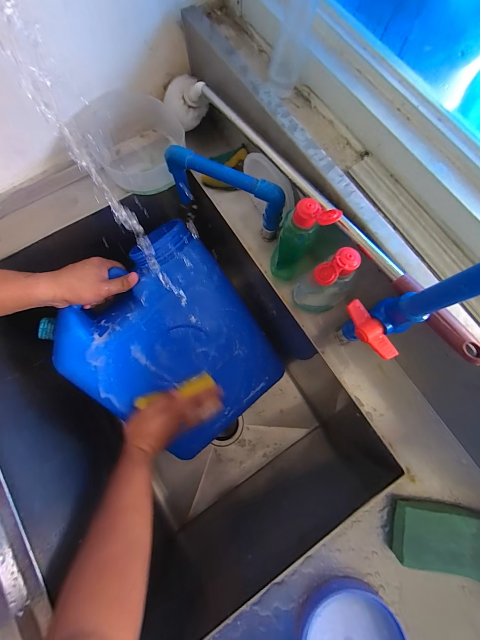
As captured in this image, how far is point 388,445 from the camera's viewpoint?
1.321ft

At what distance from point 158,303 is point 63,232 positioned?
0.205m

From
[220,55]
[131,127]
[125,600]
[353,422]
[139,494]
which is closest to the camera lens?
[125,600]

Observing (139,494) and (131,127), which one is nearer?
(139,494)

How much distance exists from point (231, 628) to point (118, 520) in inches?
7.30

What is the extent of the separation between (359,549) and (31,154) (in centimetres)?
74.9

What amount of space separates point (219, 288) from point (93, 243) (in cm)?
24.5

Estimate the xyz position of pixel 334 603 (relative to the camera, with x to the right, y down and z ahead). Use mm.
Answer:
(115, 341, 359)

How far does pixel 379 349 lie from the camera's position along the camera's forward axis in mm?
275

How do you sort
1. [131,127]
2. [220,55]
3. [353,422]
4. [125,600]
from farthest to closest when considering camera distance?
1. [353,422]
2. [131,127]
3. [220,55]
4. [125,600]

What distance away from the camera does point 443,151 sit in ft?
0.962

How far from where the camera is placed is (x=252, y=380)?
2.013 ft

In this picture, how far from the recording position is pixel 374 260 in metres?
0.290

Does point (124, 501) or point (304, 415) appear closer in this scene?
point (124, 501)

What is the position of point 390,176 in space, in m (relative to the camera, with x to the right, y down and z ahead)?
(0.193, -0.185, 0.334)

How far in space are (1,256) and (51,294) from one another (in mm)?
123

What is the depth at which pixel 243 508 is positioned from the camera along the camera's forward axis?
691 mm

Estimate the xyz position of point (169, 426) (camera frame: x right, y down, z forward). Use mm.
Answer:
(-132, 196, 532)

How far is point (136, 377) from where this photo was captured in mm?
505

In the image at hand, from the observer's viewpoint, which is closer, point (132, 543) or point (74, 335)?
point (132, 543)

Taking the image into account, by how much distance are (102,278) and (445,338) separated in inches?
18.78

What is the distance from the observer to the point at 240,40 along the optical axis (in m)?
0.384

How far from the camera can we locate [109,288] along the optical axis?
45.3 centimetres
